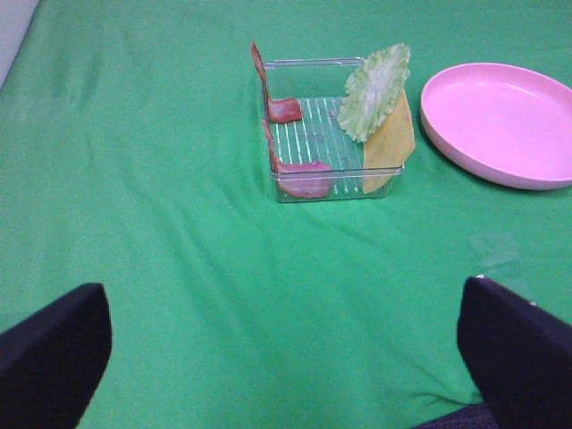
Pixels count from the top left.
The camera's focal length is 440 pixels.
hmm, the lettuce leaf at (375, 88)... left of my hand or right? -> Right.
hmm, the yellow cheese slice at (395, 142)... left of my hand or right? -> Right.
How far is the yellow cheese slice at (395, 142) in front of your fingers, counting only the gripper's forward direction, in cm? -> About 33 cm.
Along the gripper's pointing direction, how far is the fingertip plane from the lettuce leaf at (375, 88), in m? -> About 0.41 m.
